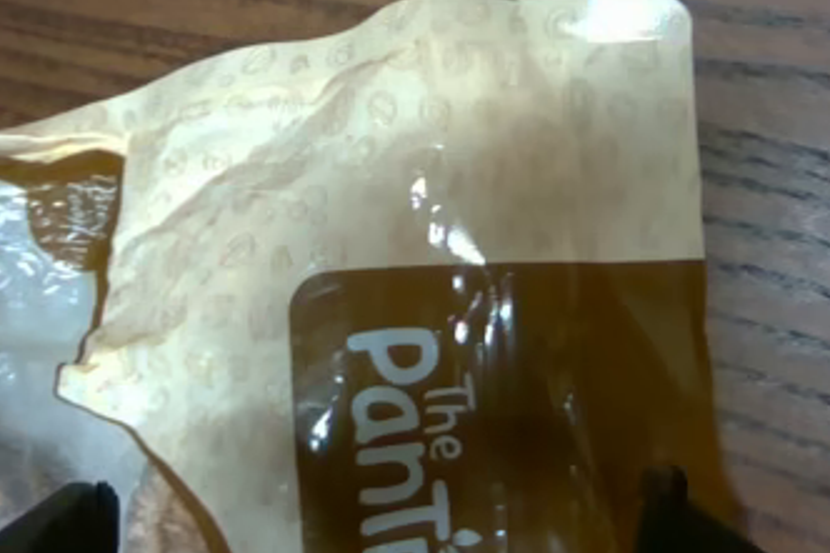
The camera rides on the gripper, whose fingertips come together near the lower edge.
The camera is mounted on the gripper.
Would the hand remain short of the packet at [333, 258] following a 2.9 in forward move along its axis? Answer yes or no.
no
